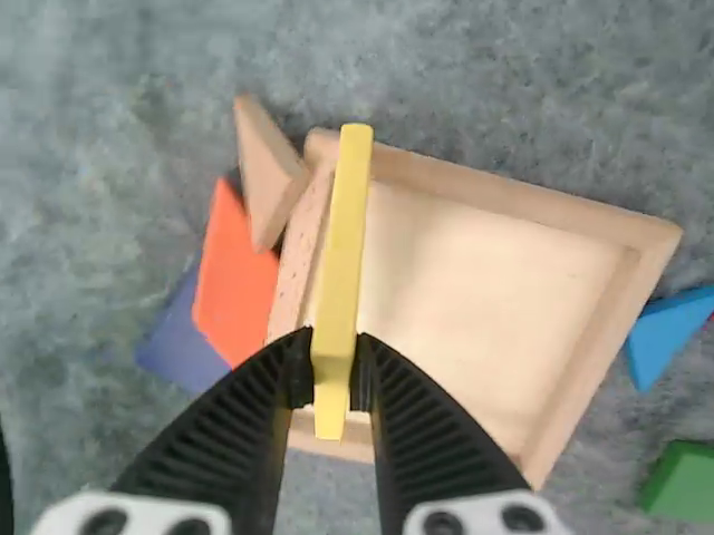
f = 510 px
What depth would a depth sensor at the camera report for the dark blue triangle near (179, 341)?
189 mm

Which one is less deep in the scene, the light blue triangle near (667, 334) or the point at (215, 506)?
the point at (215, 506)

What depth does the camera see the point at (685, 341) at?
190 mm

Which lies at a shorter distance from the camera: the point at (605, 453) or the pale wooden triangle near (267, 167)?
the pale wooden triangle near (267, 167)

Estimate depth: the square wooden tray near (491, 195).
165 mm

